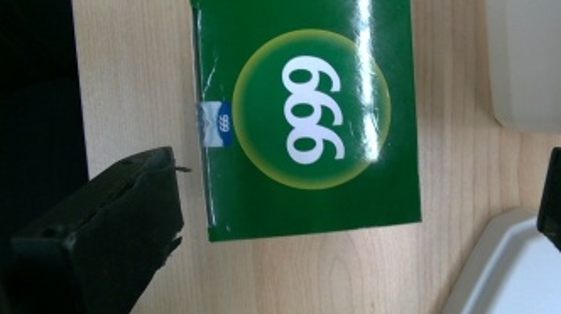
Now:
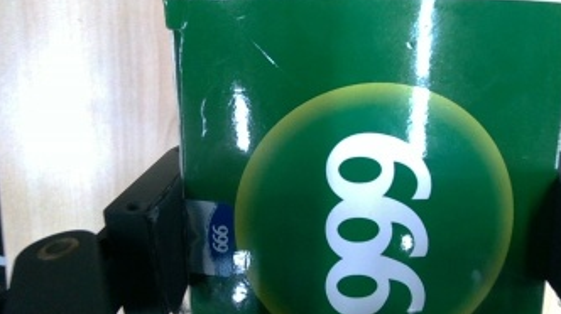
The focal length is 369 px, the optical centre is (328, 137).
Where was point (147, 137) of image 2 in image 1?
hidden
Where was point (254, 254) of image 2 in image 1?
moved
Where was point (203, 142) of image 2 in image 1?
moved
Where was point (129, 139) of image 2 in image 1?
hidden
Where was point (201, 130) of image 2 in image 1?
moved
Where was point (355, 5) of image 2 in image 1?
moved
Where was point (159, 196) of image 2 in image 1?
on the gripper
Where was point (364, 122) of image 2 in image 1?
moved
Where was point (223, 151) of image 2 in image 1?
moved
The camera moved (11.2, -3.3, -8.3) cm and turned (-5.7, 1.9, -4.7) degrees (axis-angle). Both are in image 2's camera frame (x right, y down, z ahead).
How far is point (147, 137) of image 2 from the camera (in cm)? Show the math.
Same point in image 1: hidden, so can't triangulate
Depth ~ 27.9 cm
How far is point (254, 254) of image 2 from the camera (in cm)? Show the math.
Same point in image 1: it moved, so can't triangulate
Depth ~ 7.6 cm
